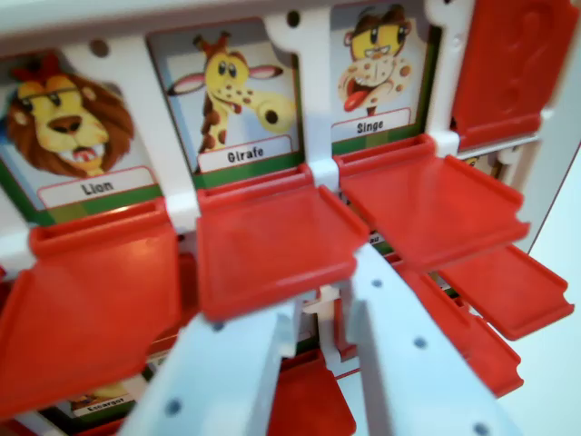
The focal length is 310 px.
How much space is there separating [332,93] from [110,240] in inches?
2.15

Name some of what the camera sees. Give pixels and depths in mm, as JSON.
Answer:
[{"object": "Lion card", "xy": [68, 118], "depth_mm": 56}, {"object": "Girafe card", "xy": [238, 91], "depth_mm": 62}, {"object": "Singe card", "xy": [379, 73], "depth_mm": 69}]

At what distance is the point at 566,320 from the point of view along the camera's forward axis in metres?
0.15

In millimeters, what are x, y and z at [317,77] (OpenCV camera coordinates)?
(4, -25, 61)

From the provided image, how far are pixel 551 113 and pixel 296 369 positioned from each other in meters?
0.11

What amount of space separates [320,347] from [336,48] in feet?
0.33

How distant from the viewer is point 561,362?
14.9 cm

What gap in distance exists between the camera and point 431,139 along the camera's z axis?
0.07 meters

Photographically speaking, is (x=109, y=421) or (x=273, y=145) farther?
(x=109, y=421)

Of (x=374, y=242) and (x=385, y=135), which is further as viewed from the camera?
(x=374, y=242)

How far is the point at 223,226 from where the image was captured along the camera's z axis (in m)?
0.06

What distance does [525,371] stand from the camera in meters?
0.15

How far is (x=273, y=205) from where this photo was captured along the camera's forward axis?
0.07m

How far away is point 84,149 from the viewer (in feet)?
0.20

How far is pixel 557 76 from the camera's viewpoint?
74mm

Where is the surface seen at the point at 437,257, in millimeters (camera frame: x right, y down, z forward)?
(22, 7, 48)

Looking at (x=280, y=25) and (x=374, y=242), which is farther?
(x=374, y=242)
